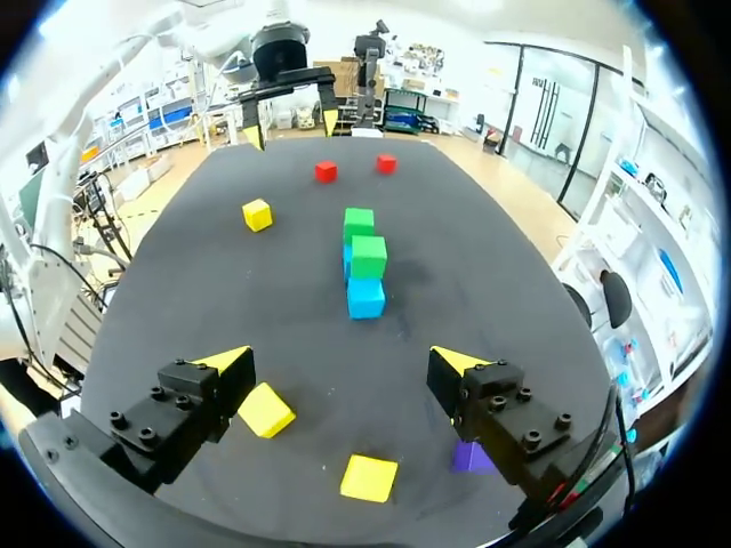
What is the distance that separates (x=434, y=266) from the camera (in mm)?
289

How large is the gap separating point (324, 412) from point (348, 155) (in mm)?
528

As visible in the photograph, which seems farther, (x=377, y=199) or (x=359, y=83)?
(x=359, y=83)

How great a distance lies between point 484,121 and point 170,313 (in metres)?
5.48

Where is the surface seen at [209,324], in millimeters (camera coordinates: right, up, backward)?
(-143, -60, -212)

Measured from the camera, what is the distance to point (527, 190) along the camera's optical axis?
99.79 inches

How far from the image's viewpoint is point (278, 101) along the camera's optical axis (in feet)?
10.44

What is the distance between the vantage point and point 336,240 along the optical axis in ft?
1.02

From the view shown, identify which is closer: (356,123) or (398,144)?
(398,144)

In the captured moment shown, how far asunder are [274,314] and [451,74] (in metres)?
5.20

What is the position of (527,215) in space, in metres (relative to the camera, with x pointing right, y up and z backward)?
(1.888, 0.539, -2.022)

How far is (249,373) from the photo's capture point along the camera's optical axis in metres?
0.09

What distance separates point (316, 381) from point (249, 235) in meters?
0.22

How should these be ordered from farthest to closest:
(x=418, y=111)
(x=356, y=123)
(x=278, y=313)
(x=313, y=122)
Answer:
1. (x=418, y=111)
2. (x=313, y=122)
3. (x=356, y=123)
4. (x=278, y=313)

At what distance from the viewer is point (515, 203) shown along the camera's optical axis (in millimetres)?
2173

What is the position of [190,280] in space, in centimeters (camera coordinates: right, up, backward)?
(-19.5, -1.8, -24.9)

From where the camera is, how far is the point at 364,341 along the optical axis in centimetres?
21.4

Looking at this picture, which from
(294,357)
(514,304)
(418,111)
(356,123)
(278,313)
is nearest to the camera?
(294,357)

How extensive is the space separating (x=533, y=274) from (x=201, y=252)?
0.48 m

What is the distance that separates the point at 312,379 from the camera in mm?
185

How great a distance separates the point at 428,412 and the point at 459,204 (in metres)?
0.36

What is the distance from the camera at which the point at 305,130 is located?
333.1 cm

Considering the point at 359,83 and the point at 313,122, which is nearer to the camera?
the point at 359,83
